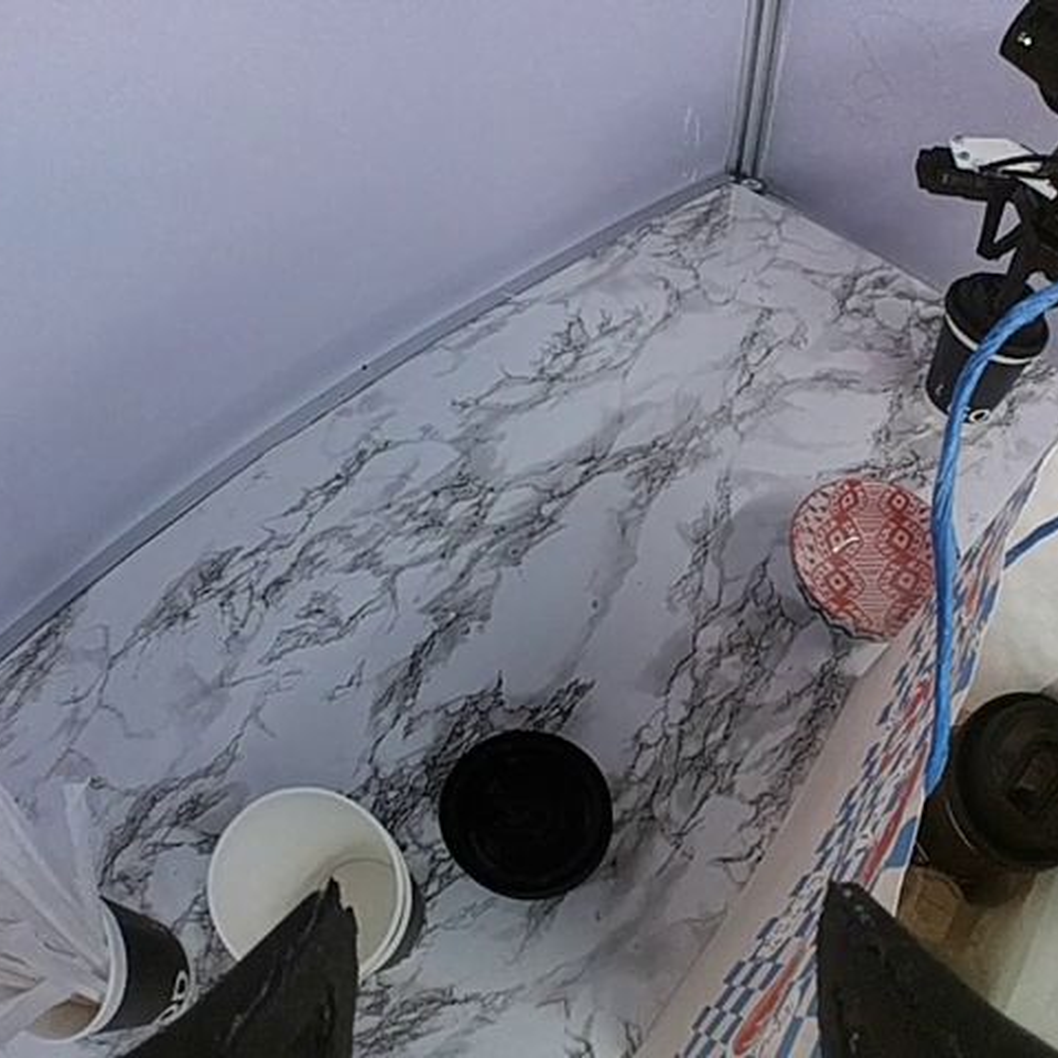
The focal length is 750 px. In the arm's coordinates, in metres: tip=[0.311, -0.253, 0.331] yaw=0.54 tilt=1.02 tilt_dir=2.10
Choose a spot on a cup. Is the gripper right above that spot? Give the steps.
Cup: pixel (296, 838)
Where the gripper would land: (582, 974)
Error right in the image: about -0.137 m
Error up in the image: about 0.056 m
Image right, in the arm's axes = (cos(yaw), sin(yaw)) = (cos(0.54), sin(0.54)) = (0.858, 0.514)
Image up, in the arm's axes = (-sin(yaw), cos(yaw)) = (-0.514, 0.858)
Move = error right * image right + error up * image up = -0.137 * (0.858, 0.514) + 0.056 * (-0.514, 0.858) = (-0.146, -0.022) m
Target = tip + move = (0.311, -0.253) + (-0.146, -0.022) = (0.165, -0.275) m
Length of the move = sqrt((-0.146)^2 + (-0.022)^2) = 0.148 m
Lined up (within 0.02 m)? 0.148 >= 0.02, so no
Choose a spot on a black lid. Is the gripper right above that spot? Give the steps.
Black lid: pixel (527, 805)
Where the gripper would land: (582, 974)
Error right in the image: about -0.028 m
Error up in the image: about 0.091 m
Image right, in the arm's axes = (cos(yaw), sin(yaw)) = (cos(0.54), sin(0.54)) = (0.858, 0.514)
Image up, in the arm's axes = (-sin(yaw), cos(yaw)) = (-0.514, 0.858)
Move = error right * image right + error up * image up = -0.028 * (0.858, 0.514) + 0.091 * (-0.514, 0.858) = (-0.071, 0.064) m
Target = tip + move = (0.311, -0.253) + (-0.071, 0.064) = (0.240, -0.189) m
Length of the move = sqrt((-0.071)^2 + 0.064^2) = 0.096 m
Lined up (within 0.02 m)? 0.096 >= 0.02, so no
